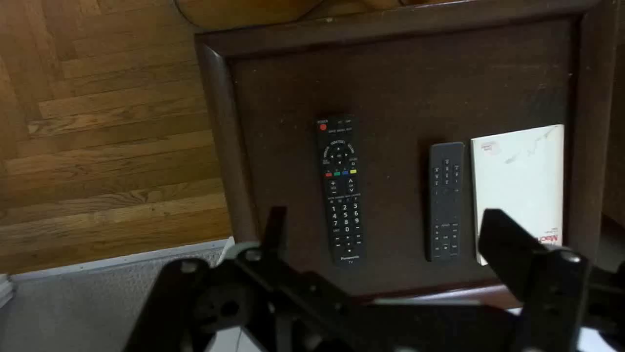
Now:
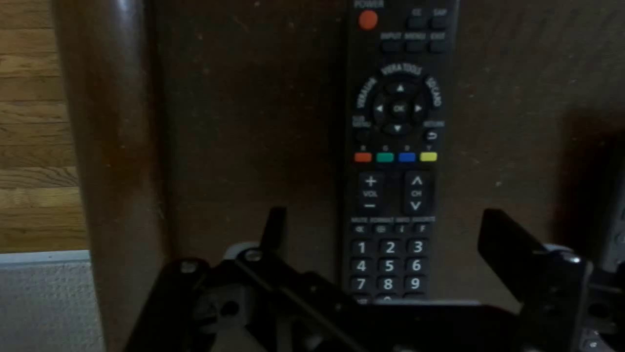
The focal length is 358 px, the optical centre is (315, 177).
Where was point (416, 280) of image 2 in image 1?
[357, 219]
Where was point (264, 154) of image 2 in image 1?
[290, 177]
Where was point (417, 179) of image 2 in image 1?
[350, 180]
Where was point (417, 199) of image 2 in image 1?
[352, 187]
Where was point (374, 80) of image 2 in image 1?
[328, 147]
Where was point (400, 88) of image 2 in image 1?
[338, 148]
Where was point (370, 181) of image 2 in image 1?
[333, 183]
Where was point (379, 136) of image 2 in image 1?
[333, 166]
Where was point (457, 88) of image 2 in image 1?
[364, 141]
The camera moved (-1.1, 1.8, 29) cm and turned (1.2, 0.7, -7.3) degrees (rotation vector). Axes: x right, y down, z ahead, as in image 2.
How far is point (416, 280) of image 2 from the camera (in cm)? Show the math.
Match in image 1: (357, 219)
Lens distortion: small
Corrected for the turn = (357, 219) rotated by (-1.2, -0.7, 7.3) degrees = (347, 231)
Shift in x = 347 - 416 = -69 px
Pixels from centre = 347 - 315 = 32 px
Depth = (focal length * move right - pixels from centre * move ahead) / shift = (358 * (-1.1) - 32 * 29) / (-69) = (-393.8 - 928) / (-69) = -1321.8 / (-69) = 19.2 cm
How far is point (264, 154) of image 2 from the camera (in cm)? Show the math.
Match in image 1: (290, 177)
Lens distortion: small
Corrected for the turn = (290, 177) rotated by (-1.2, -0.7, 7.3) degrees = (285, 181)
Shift in y = 181 - 154 = 27 px
Pixels from centre = 181 - 177 = 4 px
Depth = (focal length * move down - pixels from centre * move ahead) / shift = (358 * 1.8 - 4 * 29) / 27 = (644.4 - 116) / 27 = 528.4 / 27 = 19.6 cm
